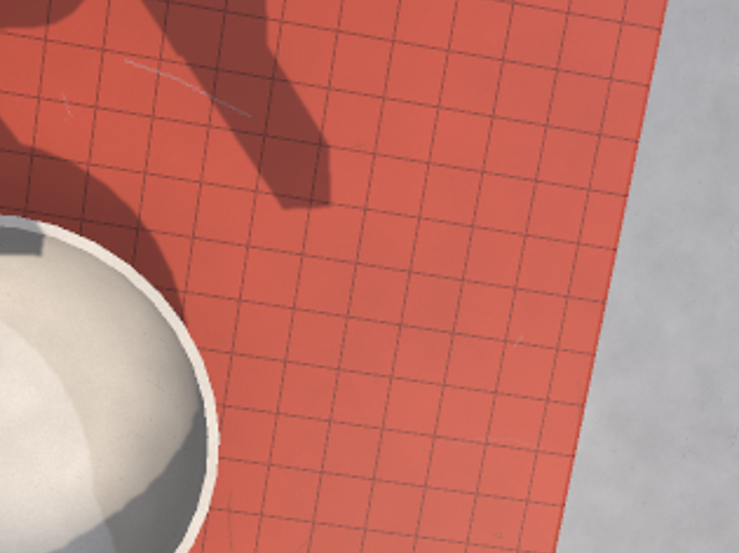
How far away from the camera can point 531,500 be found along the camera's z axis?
302mm

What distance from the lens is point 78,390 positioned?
0.920 ft

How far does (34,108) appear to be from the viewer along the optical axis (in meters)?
0.275

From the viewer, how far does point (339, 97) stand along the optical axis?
0.284m

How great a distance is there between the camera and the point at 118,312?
271 mm

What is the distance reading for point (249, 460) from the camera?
29.2 centimetres

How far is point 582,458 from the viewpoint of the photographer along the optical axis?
1.159 metres

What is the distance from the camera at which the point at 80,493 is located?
0.929 ft
